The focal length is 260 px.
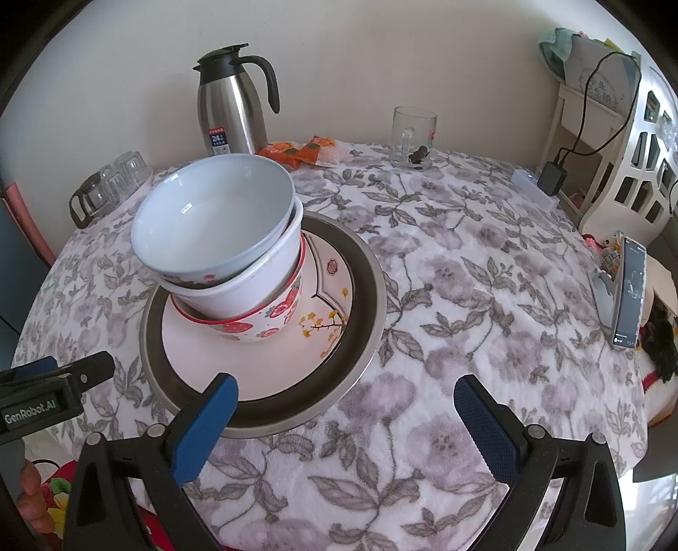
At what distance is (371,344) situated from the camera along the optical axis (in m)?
0.18

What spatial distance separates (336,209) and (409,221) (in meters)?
0.11

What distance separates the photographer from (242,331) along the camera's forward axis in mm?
173

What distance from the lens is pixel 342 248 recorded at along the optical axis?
0.800ft

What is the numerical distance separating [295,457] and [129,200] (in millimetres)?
667

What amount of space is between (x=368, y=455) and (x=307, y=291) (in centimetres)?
15.8

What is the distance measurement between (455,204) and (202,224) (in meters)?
0.37

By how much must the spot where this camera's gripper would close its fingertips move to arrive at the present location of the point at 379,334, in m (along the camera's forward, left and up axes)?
(0.058, -0.025, 0.010)

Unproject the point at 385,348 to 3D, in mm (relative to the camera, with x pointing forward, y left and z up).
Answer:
(247, -41, -48)

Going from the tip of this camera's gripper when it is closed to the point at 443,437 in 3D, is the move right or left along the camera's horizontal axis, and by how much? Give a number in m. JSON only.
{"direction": "right", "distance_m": 0.087}

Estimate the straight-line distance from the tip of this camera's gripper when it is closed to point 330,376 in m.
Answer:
0.05

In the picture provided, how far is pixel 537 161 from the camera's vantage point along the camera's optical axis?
503 mm

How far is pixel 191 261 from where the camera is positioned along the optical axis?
145 millimetres

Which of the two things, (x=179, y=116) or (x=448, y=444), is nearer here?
(x=448, y=444)

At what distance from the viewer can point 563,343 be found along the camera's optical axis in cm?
23.4

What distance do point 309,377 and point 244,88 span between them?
489 mm

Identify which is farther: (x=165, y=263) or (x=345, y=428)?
(x=345, y=428)

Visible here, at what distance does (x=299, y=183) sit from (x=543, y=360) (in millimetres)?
445

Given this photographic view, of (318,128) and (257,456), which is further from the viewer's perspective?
(318,128)

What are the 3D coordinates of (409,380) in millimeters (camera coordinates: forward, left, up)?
(227, -61, -76)

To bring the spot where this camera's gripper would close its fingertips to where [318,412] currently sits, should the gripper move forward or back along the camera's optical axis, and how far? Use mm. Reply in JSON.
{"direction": "forward", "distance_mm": 28}

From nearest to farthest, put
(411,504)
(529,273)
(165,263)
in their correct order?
(165,263)
(411,504)
(529,273)

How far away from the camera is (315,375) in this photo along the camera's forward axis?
0.17 m

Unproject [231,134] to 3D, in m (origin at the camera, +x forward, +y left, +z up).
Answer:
(0.375, 0.205, 0.299)

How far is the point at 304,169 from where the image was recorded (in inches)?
17.45

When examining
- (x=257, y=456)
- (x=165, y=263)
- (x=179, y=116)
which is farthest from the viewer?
(x=179, y=116)

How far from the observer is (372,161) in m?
0.46
